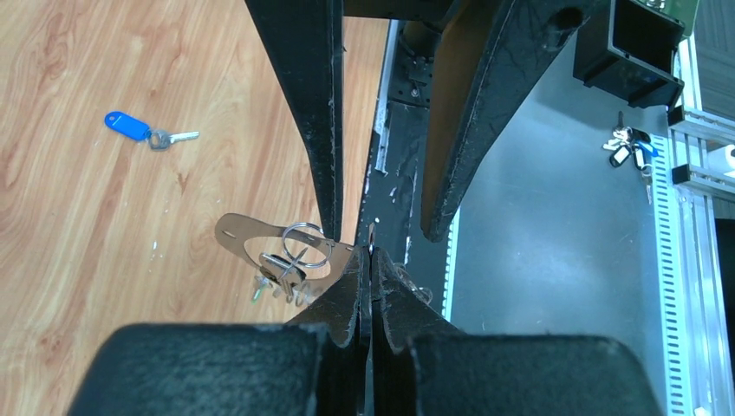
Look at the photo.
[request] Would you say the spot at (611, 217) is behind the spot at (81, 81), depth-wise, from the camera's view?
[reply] Yep
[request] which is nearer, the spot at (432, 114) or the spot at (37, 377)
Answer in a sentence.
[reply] The spot at (432, 114) is closer to the camera.
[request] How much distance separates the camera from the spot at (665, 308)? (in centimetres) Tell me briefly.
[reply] Roughly 54.9 cm.
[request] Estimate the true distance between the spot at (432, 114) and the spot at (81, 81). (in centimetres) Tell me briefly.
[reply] Roughly 45.5 cm in a straight line.
